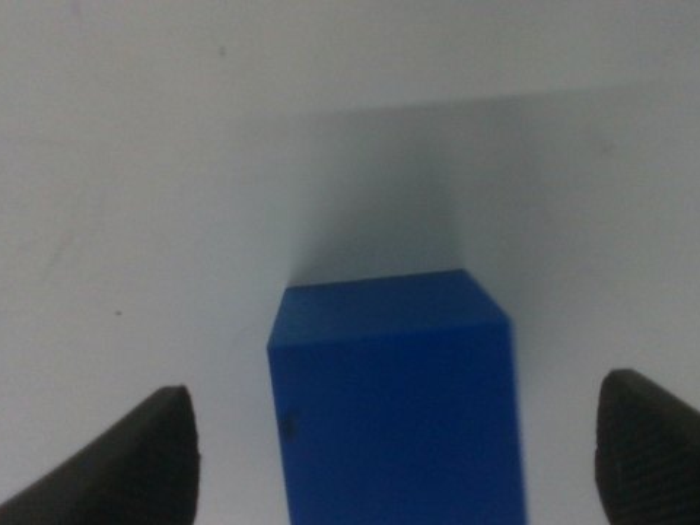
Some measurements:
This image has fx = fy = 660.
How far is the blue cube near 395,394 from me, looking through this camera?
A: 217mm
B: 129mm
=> B
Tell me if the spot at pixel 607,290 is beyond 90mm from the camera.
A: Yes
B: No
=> A
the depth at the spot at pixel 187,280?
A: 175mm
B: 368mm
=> A
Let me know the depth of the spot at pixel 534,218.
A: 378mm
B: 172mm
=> B
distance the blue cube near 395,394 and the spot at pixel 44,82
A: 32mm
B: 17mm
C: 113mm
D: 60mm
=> C
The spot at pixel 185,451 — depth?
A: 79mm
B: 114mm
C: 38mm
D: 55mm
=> B
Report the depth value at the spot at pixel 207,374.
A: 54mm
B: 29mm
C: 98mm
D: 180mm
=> D
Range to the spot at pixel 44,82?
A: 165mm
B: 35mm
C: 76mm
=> A
